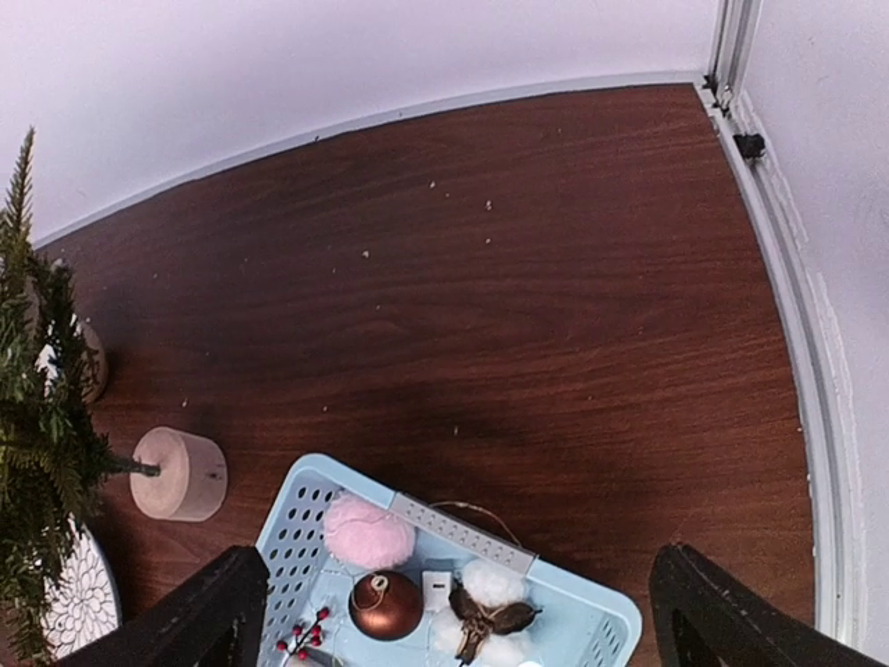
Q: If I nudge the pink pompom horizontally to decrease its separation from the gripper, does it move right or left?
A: Right
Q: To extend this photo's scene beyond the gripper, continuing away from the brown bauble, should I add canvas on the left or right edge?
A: Right
